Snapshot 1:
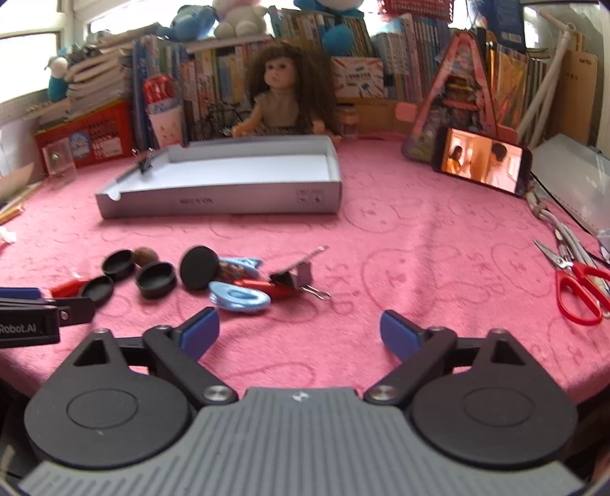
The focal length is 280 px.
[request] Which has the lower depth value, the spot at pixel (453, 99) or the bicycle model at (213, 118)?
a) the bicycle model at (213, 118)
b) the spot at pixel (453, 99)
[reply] b
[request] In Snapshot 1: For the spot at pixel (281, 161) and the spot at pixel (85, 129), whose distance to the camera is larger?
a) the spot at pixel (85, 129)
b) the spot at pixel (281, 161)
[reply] a
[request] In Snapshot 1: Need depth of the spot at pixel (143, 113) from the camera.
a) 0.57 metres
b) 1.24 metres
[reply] a
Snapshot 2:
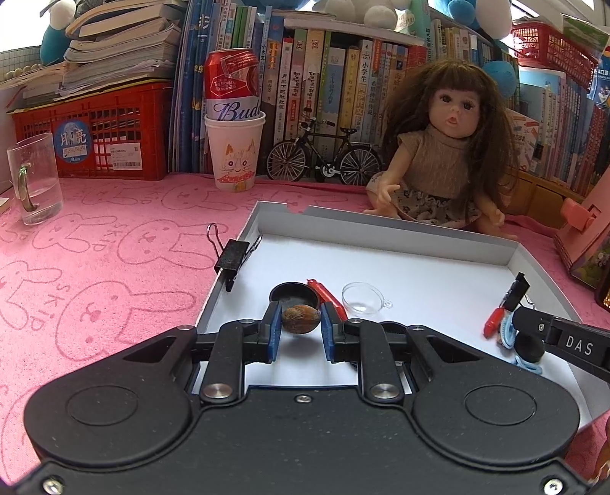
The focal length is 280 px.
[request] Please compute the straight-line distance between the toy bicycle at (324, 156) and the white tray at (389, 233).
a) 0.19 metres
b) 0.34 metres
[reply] a
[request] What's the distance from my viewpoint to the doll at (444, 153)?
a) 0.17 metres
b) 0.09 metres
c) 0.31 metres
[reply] c
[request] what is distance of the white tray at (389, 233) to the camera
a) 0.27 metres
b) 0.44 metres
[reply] a
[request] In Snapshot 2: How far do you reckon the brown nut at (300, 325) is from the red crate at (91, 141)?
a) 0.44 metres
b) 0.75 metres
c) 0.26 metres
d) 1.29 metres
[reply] a
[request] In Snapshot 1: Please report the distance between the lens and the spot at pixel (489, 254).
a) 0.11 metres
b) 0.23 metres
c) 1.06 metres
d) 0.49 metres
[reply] b
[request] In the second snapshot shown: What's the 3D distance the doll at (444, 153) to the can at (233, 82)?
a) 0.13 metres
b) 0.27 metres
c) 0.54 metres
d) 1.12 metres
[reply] b
